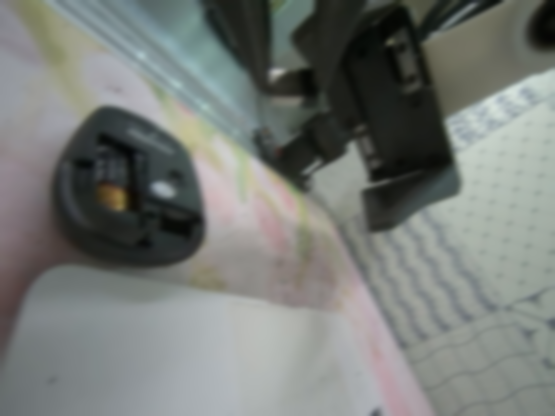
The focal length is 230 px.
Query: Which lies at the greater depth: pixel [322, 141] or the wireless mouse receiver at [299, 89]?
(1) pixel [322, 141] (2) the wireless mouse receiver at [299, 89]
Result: 1
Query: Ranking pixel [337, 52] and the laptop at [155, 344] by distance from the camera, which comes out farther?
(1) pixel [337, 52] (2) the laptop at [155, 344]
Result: 2
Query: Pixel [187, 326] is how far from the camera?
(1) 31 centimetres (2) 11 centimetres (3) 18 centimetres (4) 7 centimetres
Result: 2
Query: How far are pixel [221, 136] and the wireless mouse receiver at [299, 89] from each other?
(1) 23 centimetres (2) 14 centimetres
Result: 1
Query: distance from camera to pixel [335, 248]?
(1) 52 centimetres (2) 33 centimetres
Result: 1
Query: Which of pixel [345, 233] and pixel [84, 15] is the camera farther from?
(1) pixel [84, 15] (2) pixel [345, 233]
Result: 2
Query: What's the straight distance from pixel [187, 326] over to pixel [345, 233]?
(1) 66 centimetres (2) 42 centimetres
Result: 1
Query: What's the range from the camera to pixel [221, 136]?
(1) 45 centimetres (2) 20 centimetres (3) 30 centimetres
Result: 3
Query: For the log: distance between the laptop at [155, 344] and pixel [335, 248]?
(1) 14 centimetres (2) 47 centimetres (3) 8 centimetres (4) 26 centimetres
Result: 2
